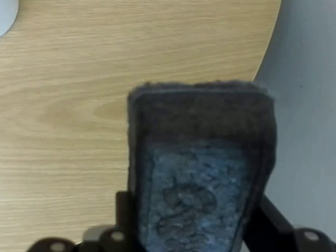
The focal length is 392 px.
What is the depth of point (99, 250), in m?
0.121
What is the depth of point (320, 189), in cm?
55.6
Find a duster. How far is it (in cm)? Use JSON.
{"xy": [198, 192], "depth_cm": 13.1}
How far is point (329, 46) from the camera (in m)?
0.480
